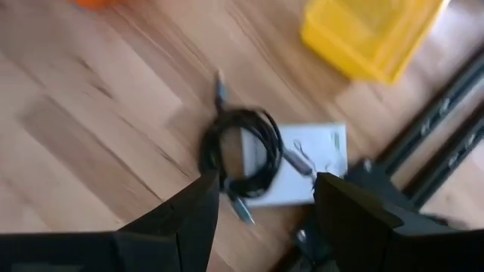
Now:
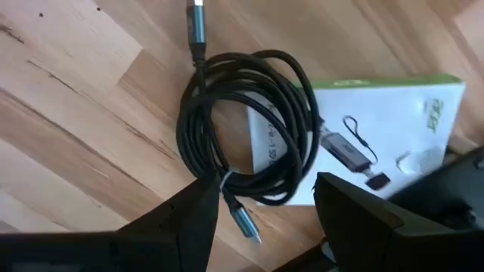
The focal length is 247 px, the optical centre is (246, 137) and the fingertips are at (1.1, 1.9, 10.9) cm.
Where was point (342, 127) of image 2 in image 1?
[293, 146]
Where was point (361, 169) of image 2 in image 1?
[308, 173]
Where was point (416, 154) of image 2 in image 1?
[334, 163]
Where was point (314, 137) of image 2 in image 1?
[280, 154]
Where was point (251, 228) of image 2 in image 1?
[245, 212]
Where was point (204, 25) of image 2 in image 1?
[224, 88]
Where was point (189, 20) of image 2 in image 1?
[216, 85]
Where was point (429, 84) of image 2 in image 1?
[330, 125]
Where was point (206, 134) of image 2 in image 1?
[216, 154]
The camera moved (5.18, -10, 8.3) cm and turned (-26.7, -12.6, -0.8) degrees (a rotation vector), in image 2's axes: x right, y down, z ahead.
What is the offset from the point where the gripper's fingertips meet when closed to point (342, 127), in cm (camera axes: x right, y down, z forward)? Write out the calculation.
Match in image 1: (293, 146)
Lens distortion: small
Corrected for the turn = (293, 146) rotated by (26.7, 12.6, 0.8) degrees = (363, 21)
Parallax in y = 21 − 127 = -106 px
Pixels from centre = 21 − 137 = -116 px
Depth = (focal length × move down − pixels from centre × move ahead) ÷ parallax = (247 × (-10) − (-116) × 8.3) ÷ (-106) = (-2470 − (-962.8)) ÷ (-106) = -1507.2 ÷ (-106) = 14.2 cm
Right of the camera = (x − centre x) × depth ÷ focal length = (342 − 246) × 14.2 ÷ 247 = 5.5 cm
Down from the camera = (y − centre y) × depth ÷ focal length = (127 − 137) × 14.2 ÷ 247 = -0.6 cm
From the fingertips = (right, down, depth) − fingertips = (5.5, -0.6, 14.2) − (1.1, 1.9, 10.9) = (4.4, -2.5, 3.3) cm
If I closed now, would that point be between the fingertips? no
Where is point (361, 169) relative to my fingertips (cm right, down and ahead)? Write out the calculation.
Match in image 1: (308, 173)
Lens distortion: small
Corrected for the turn = (308, 173) rotated by (26.7, 12.6, 0.8) degrees = (376, 54)
Parallax in y = 54 − 169 = -115 px
Pixels from centre = 54 − 137 = -83 px
Depth = (focal length × move down − pixels from centre × move ahead) ÷ parallax = (247 × (-10) − (-83) × 8.3) ÷ (-115) = (-2470 − (-688.9)) ÷ (-115) = -1781.1 ÷ (-115) = 15.5 cm
Right of the camera = (x − centre x) × depth ÷ focal length = (361 − 246) × 15.5 ÷ 247 = 7.2 cm
Down from the camera = (y − centre y) × depth ÷ focal length = (169 − 137) × 15.5 ÷ 247 = 2.0 cm
From the fingertips = (right, down, depth) − fingertips = (7.2, 2.0, 15.5) − (1.1, 1.9, 10.9) = (6.1, 0.1, 4.6) cm
If I closed now, would that point be between the fingertips? no
